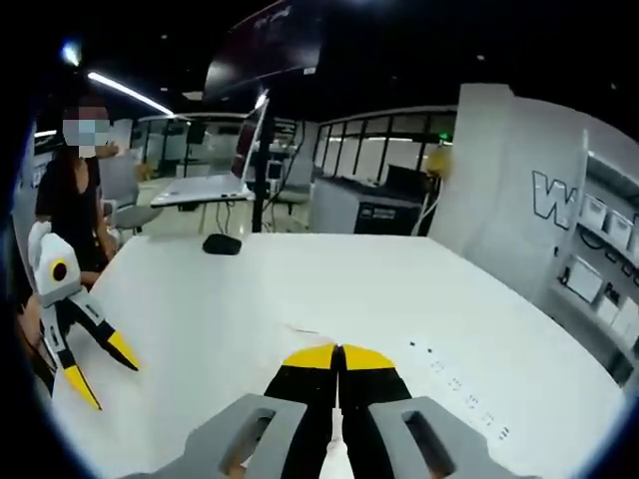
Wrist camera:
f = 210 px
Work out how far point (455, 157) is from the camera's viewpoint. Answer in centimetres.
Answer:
About 209.0 centimetres.
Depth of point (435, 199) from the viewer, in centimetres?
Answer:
About 233.2 centimetres.
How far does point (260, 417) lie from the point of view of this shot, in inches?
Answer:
About 1.8 inches.
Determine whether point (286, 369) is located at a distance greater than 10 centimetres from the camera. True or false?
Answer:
False.
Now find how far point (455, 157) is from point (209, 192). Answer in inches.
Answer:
About 104.1 inches.
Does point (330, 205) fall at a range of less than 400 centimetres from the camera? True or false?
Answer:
True.
